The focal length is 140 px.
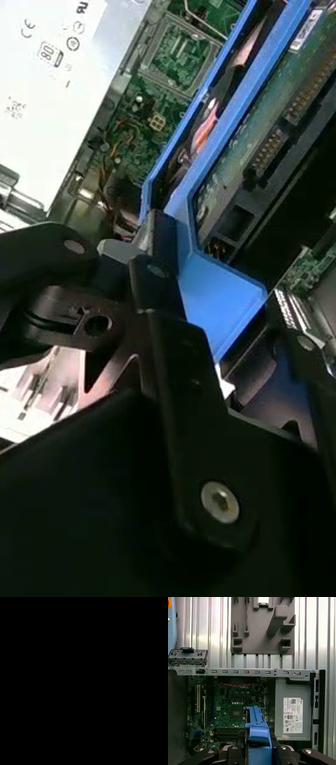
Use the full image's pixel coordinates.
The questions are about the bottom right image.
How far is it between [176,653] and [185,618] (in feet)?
0.644

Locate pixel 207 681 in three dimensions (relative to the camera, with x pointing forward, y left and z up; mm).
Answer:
(379, 123, -1)

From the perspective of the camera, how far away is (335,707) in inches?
18.27

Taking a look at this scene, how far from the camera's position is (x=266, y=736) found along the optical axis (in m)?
0.124

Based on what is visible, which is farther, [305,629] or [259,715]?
[305,629]

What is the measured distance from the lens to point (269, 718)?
367 millimetres

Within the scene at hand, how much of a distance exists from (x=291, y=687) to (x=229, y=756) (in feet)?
0.765

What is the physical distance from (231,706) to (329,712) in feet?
1.067

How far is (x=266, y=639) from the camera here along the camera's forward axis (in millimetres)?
452

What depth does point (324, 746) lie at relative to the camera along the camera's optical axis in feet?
1.519

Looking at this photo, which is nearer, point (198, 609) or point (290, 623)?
point (290, 623)

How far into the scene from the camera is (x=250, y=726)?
141mm

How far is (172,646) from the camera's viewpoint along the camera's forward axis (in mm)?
408

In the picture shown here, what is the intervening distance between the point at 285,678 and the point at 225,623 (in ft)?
0.941

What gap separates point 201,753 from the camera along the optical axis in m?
0.098

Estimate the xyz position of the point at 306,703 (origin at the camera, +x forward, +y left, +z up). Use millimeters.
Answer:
(302, -119, -48)

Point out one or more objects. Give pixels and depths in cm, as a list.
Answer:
- grey power-supply box [293,714]: 30.1 cm
- blue carrier [257,724]: 15.4 cm
- motherboard [232,709]: 43.6 cm

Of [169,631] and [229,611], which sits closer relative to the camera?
[169,631]
